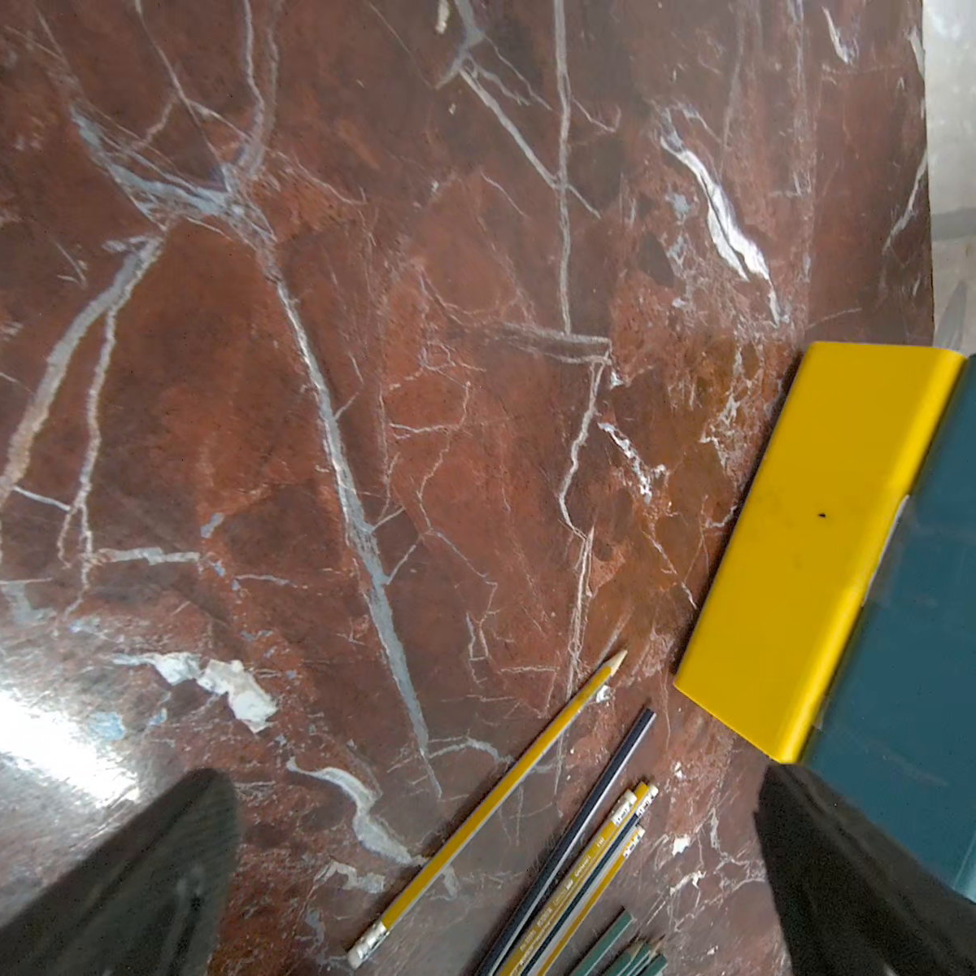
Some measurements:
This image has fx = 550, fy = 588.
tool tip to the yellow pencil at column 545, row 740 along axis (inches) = 4.9
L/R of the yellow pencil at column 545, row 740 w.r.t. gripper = right
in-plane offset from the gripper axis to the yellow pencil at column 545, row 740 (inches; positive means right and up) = [1.0, -5.4]
